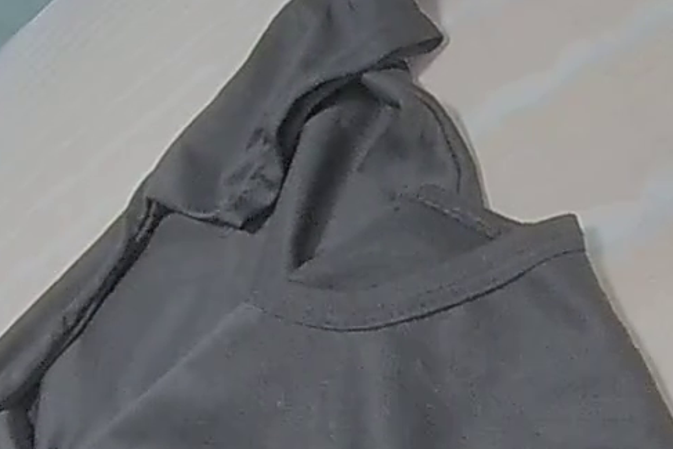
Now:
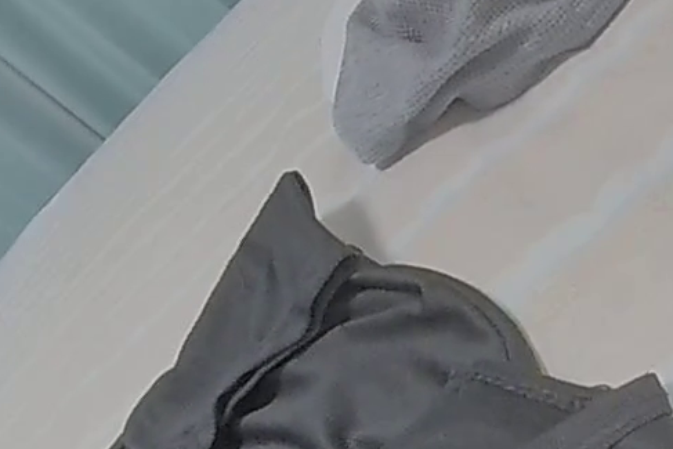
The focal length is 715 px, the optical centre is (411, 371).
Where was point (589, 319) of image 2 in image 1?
[528, 163]
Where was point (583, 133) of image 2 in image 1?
out of view
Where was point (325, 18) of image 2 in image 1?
out of view
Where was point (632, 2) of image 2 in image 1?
out of view
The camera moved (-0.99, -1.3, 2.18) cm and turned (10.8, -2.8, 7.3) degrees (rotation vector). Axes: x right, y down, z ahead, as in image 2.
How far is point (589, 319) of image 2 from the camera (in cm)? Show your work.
In image 1: (528, 163)
Lens distortion: small
With the camera's turn undone = (528, 163) rotated by (-10.8, 2.8, -7.3) degrees = (541, 287)
Disparity in x = 541 − 589 = -48 px
Pixels from centre = 541 − 411 = 130 px
Depth = (focal length × move right − pixels from centre × move ahead) / disparity = (715 × (-0.99) − 130 × 2.18) / (-48) = (-707.85 − 283.4) / (-48) = -991.25 / (-48) = 20.7 cm
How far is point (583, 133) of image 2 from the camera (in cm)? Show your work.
In image 1: out of view, so can't triangulate
Depth ≈ 26.1 cm
